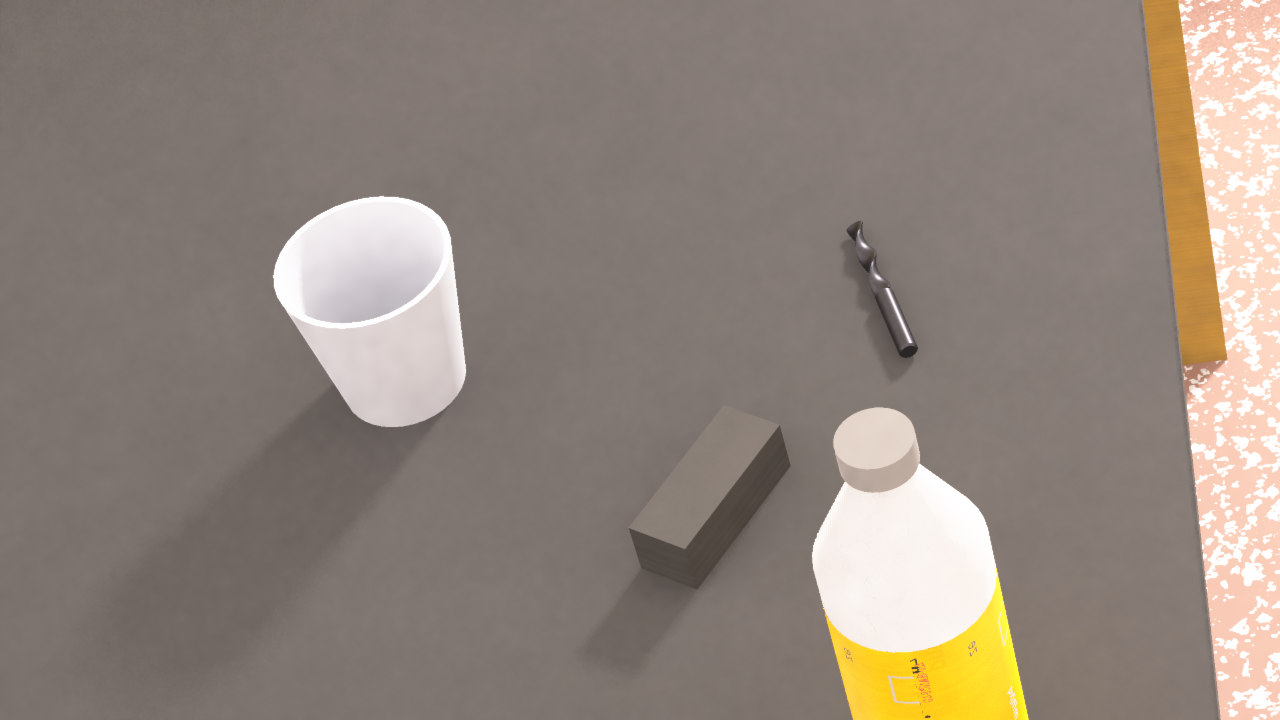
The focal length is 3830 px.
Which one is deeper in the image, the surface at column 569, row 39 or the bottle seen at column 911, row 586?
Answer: surface at column 569, row 39
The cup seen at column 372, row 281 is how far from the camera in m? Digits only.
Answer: 1.75
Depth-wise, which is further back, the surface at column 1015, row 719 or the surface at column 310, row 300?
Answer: surface at column 310, row 300
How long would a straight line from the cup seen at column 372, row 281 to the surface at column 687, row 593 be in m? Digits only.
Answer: 0.23
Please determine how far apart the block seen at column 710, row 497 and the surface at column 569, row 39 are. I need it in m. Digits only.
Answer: 0.35
